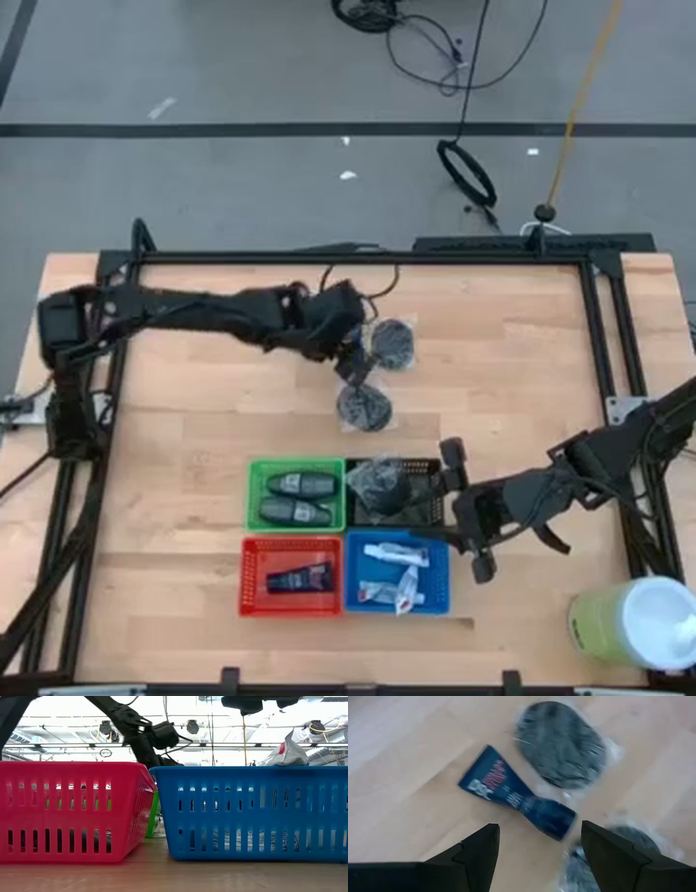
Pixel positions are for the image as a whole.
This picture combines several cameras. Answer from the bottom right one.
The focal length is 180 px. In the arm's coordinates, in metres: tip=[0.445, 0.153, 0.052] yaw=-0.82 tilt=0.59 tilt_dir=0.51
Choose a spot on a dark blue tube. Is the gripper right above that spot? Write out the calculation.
Dark blue tube: pixel (517, 797)
Where the gripper would land: (533, 827)
Gap right in the picture ≈ -0.011 m
Gap up in the picture ≈ 0.023 m
Picture right, in the arm's axes = (cos(yaw), sin(yaw)) = (cos(-0.82), sin(-0.82)) = (0.682, -0.731)
Picture up, in the arm's axes = (-sin(yaw), cos(yaw)) = (0.731, 0.682)
Move = gap right * picture right + gap up * picture up = -0.011 * (0.682, -0.731) + 0.023 * (0.731, 0.682) = (0.009, 0.024) m
Target = tip + move = (0.445, 0.153) + (0.009, 0.024) = (0.454, 0.177) m
Distance to move = sqrt(0.009^2 + 0.024^2) = 0.026 m
Lined up (within 0.02 m)? 0.026 >= 0.02, so no
